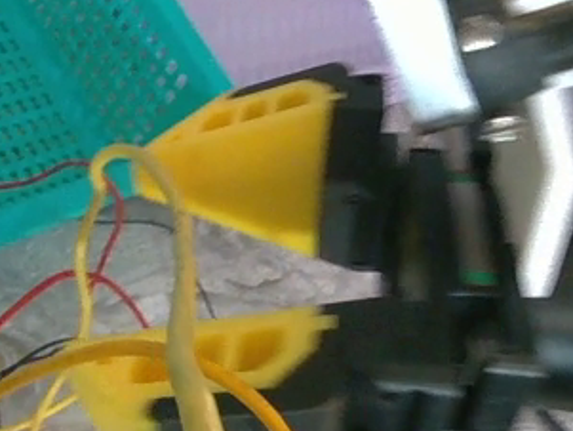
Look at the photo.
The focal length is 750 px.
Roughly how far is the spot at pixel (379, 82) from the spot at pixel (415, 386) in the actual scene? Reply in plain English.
Just about 11 centimetres.
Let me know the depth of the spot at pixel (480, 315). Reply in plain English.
Close to 15 centimetres.
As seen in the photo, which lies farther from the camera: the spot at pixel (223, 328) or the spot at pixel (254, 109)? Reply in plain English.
The spot at pixel (254, 109) is more distant.
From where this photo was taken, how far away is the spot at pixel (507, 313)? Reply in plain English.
15 centimetres, roughly.
